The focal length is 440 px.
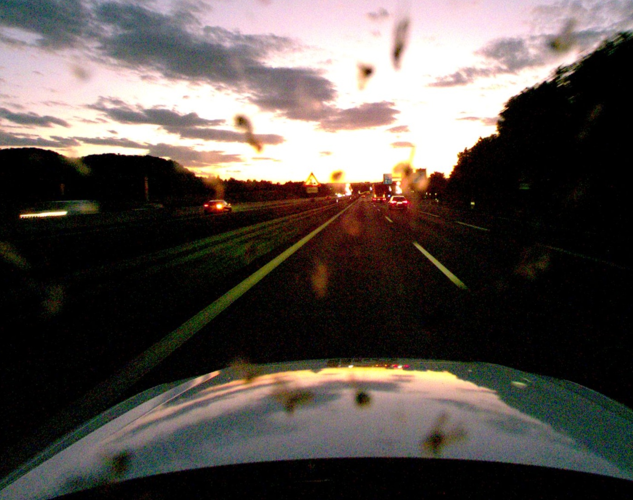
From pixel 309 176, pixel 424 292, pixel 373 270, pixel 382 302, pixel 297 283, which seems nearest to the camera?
pixel 382 302

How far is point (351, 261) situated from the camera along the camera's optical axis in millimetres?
10178

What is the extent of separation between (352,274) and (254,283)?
188 cm

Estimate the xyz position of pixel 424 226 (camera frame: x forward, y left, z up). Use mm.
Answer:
(20460, -5078, 1071)

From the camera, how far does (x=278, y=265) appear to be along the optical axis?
9.76 meters

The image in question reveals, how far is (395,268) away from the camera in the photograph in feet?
29.5

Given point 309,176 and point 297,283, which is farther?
point 309,176

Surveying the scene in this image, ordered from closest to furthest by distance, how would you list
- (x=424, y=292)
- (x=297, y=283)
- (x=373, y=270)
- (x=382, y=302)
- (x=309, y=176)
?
(x=382, y=302) → (x=424, y=292) → (x=297, y=283) → (x=373, y=270) → (x=309, y=176)

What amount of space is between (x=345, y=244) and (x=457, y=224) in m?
9.76

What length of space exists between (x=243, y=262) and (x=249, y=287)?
2858 millimetres

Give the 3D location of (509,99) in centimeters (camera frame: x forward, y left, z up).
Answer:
(5551, -2609, 1992)

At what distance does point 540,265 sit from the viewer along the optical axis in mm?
8886

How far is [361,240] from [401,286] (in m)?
7.46

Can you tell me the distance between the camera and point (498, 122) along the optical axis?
56127mm

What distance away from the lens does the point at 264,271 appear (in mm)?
9185

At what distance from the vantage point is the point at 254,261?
10409 millimetres

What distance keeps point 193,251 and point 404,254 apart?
5.25m

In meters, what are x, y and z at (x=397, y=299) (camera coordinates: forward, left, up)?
(6.40, -1.18, -0.70)

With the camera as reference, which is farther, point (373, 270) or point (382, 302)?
point (373, 270)

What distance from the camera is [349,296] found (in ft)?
21.8

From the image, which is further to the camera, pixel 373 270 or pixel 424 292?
pixel 373 270

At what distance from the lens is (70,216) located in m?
33.5

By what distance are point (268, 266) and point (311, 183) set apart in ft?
68.6
